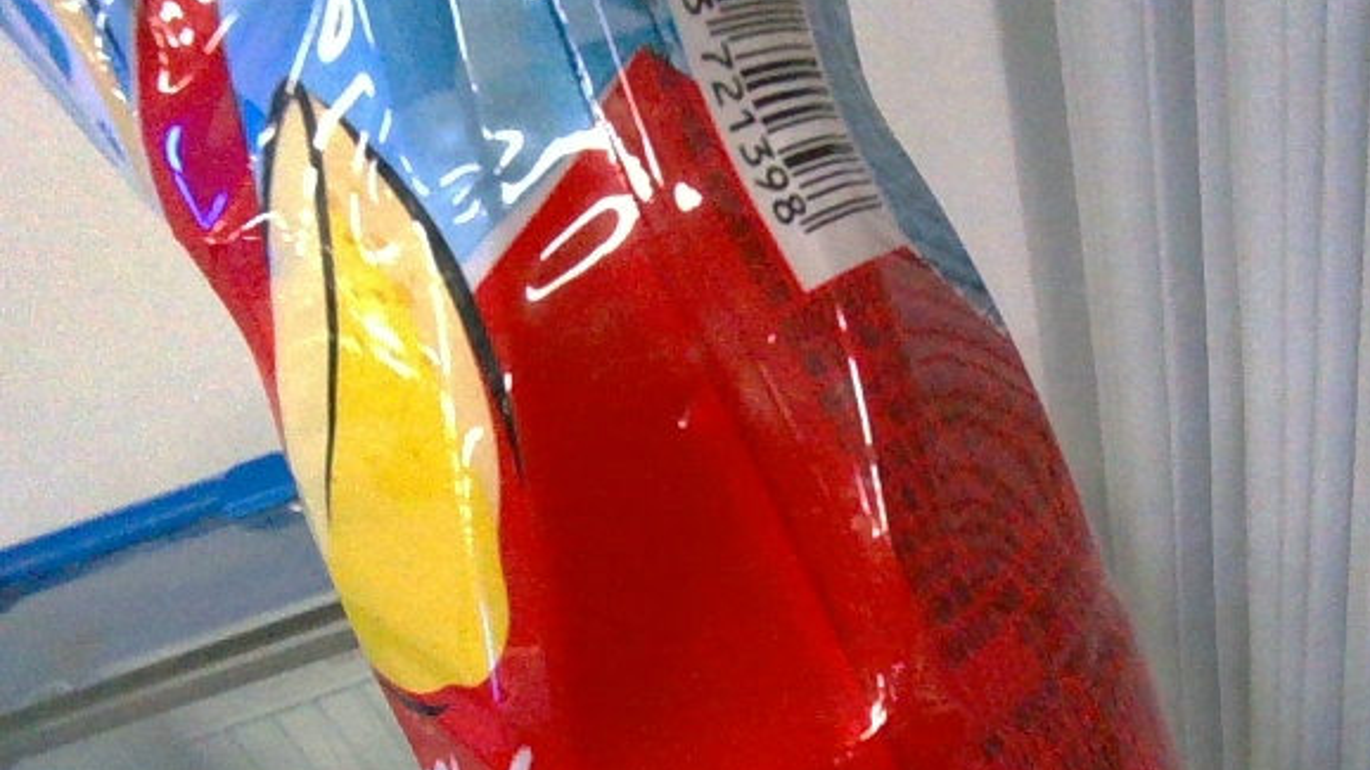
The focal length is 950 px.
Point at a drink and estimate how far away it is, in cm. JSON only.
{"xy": [783, 730], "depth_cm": 5.9}
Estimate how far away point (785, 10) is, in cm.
6.2
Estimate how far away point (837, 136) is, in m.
0.063
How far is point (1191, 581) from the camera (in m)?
0.628
